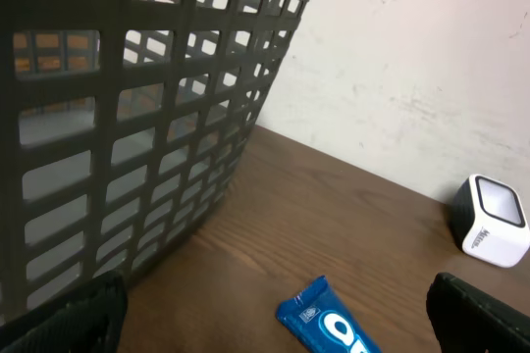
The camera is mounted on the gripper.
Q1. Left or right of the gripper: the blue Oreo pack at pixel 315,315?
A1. Right.

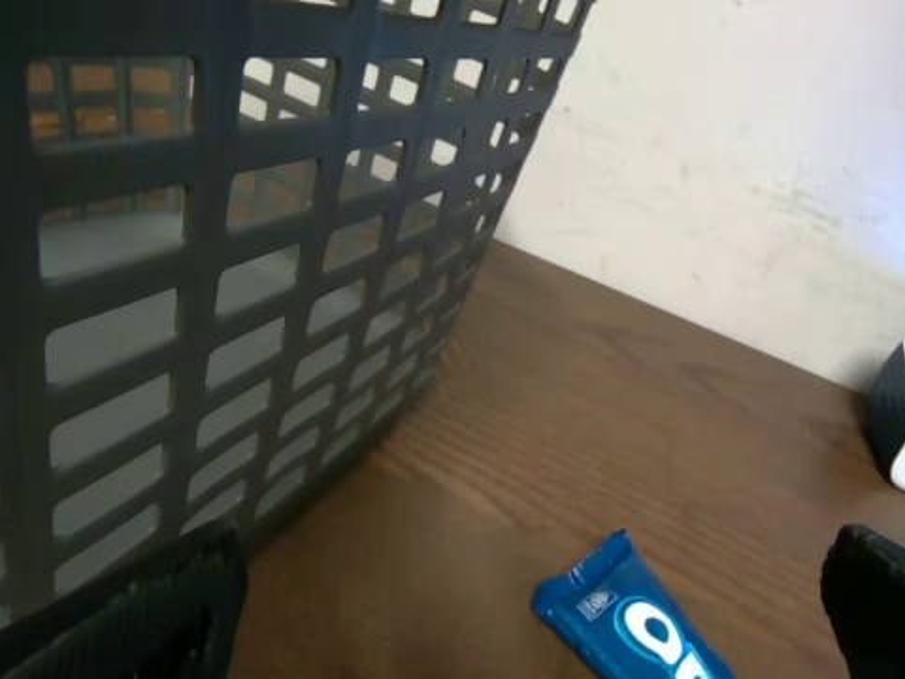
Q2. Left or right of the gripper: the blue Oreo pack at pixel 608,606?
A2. Right.

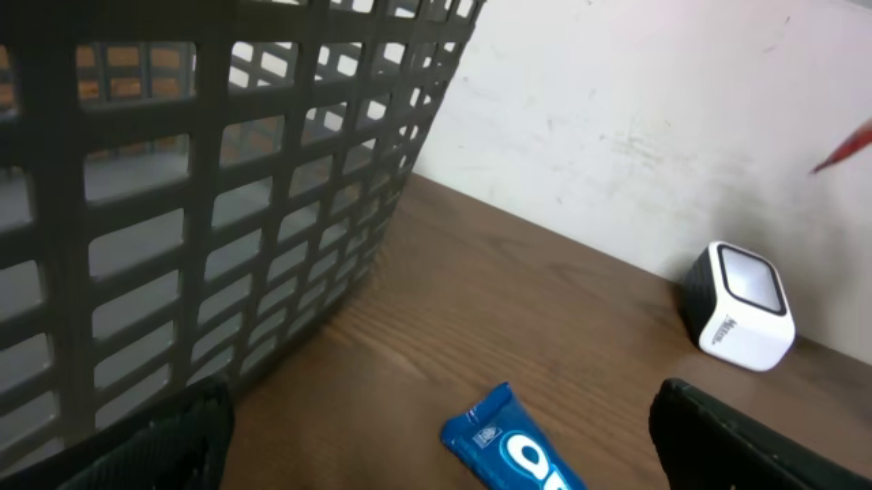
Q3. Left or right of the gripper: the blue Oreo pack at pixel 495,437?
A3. Right.

